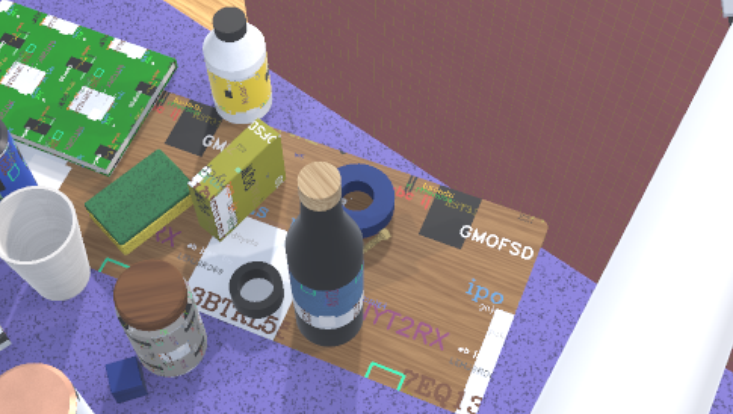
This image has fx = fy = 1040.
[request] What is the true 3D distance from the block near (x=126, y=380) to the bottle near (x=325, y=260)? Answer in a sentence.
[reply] The 3D distance between the block near (x=126, y=380) and the bottle near (x=325, y=260) comes to 21.9 cm.
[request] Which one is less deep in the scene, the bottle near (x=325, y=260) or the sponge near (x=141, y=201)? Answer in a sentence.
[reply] In the depth comparison of the bottle near (x=325, y=260) and the sponge near (x=141, y=201), the closer one is the bottle.
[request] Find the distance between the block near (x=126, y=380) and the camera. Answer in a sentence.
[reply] From where the picture was taken, the block near (x=126, y=380) is about 85.3 cm away.
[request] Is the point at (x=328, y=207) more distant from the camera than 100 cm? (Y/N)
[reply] N.
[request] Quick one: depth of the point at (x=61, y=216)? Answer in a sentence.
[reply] The camera sees the point at (x=61, y=216) at a depth of 89.3 cm.
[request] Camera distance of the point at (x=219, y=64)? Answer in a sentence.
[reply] The distance from the camera to the point at (x=219, y=64) is 93.8 cm.
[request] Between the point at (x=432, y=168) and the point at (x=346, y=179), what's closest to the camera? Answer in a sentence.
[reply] Of the two, the point at (x=432, y=168) and the point at (x=346, y=179), the one nearest the camera is the point at (x=346, y=179).
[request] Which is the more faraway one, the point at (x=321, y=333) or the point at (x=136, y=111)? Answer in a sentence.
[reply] Looking at the point at (x=321, y=333) and the point at (x=136, y=111), the one further back is the point at (x=136, y=111).
